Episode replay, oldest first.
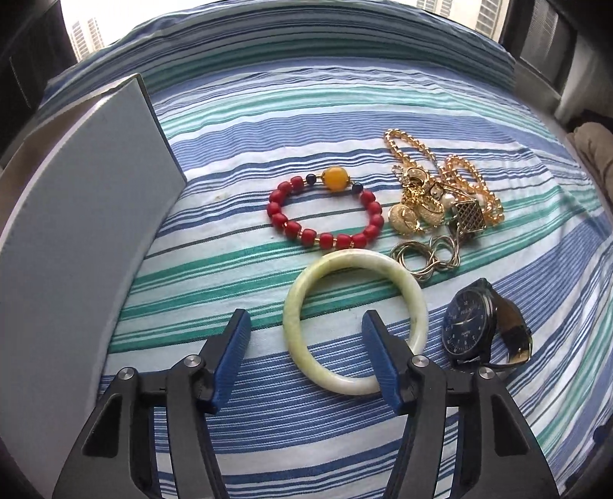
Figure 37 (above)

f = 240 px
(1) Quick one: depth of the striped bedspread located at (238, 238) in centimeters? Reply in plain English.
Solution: Measured from the camera, the striped bedspread located at (238, 238) is 14.7cm away.
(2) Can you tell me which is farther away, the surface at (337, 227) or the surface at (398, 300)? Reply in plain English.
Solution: Checking the surface at (337, 227) against the surface at (398, 300), the farther from the camera turns out to be the surface at (337, 227).
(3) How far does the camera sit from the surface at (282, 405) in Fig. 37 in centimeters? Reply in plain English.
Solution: The depth at the surface at (282, 405) in Fig. 37 is 10.3cm.
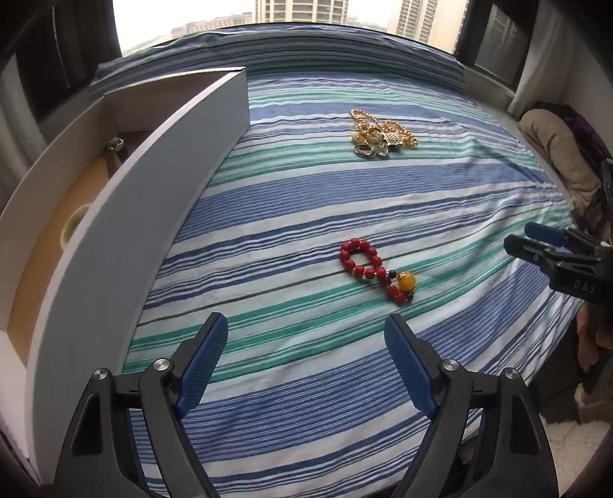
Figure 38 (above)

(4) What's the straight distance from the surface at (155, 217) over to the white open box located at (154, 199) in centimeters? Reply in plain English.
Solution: Taking depth into account, the surface at (155, 217) and the white open box located at (154, 199) are 1.7cm apart.
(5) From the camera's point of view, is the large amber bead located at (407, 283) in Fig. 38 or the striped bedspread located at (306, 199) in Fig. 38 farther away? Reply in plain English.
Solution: Out of the striped bedspread located at (306, 199) in Fig. 38 and the large amber bead located at (407, 283) in Fig. 38, the one further from the camera is the striped bedspread.
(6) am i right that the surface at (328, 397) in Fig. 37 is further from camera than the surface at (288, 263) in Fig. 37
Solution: Nope.
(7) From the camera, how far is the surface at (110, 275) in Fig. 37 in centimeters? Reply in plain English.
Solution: The photo places the surface at (110, 275) in Fig. 37 at a depth of 10.9cm.
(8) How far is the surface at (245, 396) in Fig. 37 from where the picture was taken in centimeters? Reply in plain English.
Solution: Seen from the camera, the surface at (245, 396) in Fig. 37 lies at a depth of 10.4cm.
